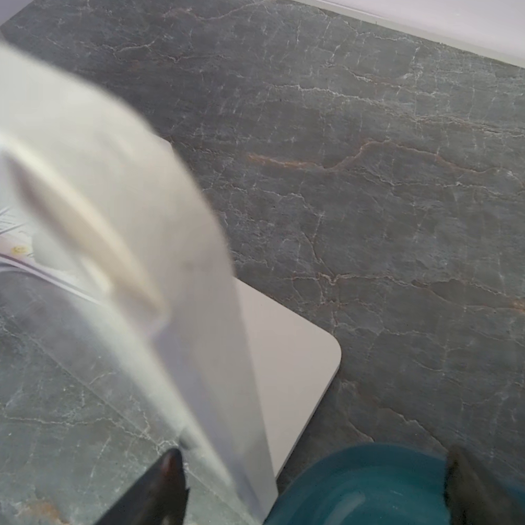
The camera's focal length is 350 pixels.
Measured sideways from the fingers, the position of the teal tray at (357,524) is 2.3 centimetres right.
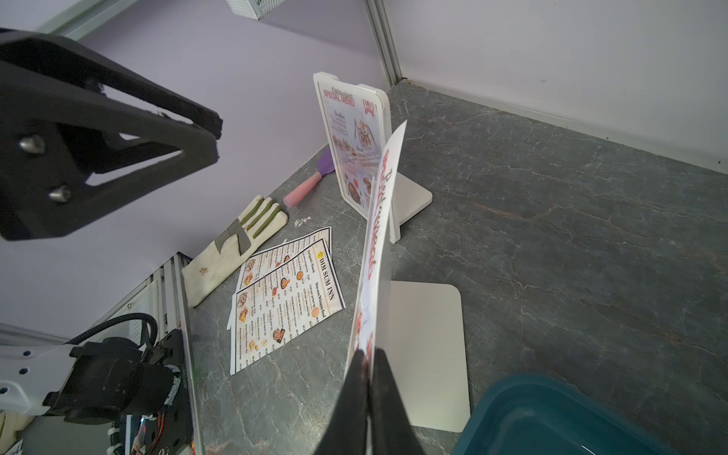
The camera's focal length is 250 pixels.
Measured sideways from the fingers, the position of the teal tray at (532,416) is 16.1 centimetres right.
